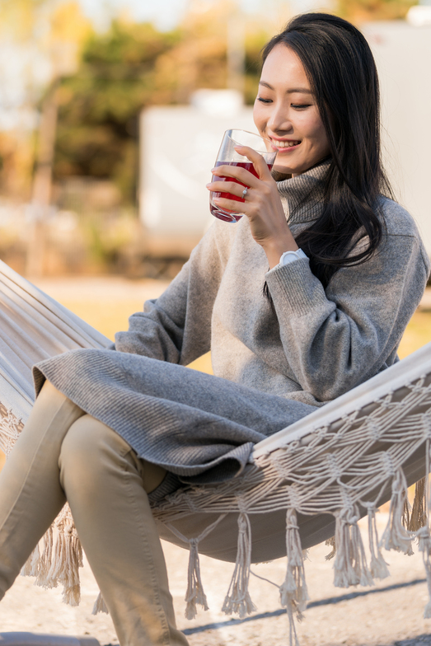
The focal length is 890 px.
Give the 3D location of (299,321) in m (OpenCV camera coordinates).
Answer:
(0.14, 0.00, 1.48)

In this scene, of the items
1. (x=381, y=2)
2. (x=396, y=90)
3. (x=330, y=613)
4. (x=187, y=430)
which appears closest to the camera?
(x=187, y=430)

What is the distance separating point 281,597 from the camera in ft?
4.72

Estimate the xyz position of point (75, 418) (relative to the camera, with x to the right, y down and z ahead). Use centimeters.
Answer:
(-21, 14, 135)

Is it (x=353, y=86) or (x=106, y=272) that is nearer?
(x=353, y=86)

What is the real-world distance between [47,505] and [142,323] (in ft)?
2.01

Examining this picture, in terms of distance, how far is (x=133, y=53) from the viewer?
22736 mm

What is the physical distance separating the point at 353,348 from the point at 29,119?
16.2 m

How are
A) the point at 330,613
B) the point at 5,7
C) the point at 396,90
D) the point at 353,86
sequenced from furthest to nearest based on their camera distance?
the point at 5,7
the point at 396,90
the point at 330,613
the point at 353,86

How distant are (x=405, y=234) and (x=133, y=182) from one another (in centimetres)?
2011

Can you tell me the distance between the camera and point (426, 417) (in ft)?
4.48

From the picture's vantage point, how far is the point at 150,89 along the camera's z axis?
72.3 feet

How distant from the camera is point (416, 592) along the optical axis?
2.51 m

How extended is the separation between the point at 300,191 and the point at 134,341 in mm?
465

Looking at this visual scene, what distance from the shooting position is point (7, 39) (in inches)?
597

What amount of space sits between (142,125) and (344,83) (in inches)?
419

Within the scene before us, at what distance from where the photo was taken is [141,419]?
1319mm

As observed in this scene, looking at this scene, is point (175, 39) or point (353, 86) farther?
point (175, 39)

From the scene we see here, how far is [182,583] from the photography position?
2.59m

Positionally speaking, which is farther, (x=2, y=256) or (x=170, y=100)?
(x=170, y=100)

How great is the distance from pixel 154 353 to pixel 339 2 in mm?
18458

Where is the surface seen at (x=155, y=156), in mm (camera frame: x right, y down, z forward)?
(-810, -2235, 11884)

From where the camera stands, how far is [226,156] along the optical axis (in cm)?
152
